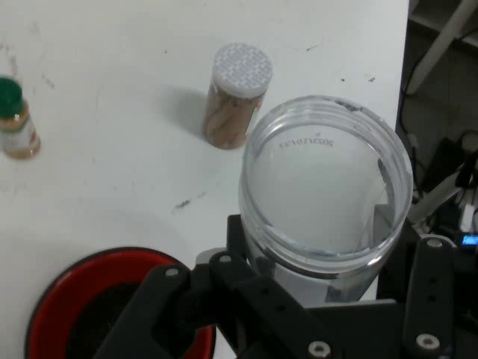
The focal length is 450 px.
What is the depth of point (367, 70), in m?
0.686
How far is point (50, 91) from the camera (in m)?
0.558
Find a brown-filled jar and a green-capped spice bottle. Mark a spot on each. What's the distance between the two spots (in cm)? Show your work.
Brown-filled jar: pixel (243, 67), depth ≈ 47.8 cm
Green-capped spice bottle: pixel (19, 137), depth ≈ 47.6 cm
Gap across the image ≈ 24.5 cm
Depth gap = 47.8 - 47.6 = 0.2 cm
Total distance = sqrt(gap across the image^2 + depth gap^2) = sqrt(24.5^2 + 0.2^2) = 24.5 cm
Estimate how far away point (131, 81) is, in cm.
59.0
